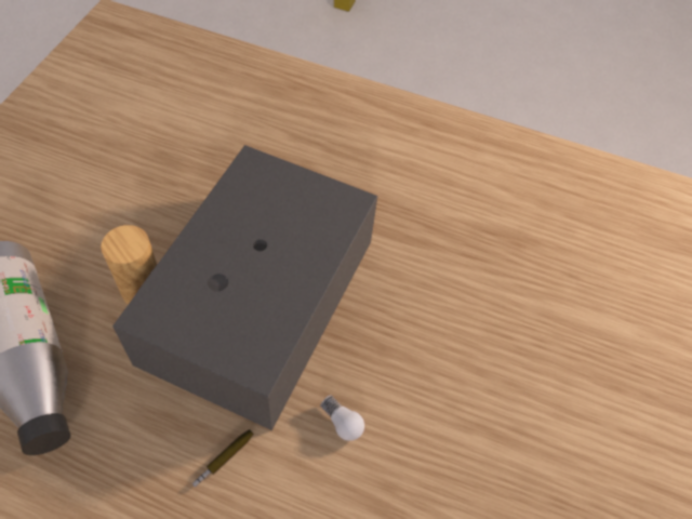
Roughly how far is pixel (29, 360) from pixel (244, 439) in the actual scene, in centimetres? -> 15.0
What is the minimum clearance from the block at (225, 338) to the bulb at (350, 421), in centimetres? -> 2.4
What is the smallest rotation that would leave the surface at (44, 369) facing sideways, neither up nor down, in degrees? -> 45
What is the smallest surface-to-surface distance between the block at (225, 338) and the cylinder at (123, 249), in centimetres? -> 1.2
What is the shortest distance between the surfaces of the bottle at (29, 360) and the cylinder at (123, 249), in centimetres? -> 5.0
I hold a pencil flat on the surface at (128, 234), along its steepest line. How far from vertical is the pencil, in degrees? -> 90
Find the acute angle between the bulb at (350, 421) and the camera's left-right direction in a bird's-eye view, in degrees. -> 46
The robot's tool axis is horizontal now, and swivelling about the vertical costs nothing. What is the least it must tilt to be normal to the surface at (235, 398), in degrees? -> 0
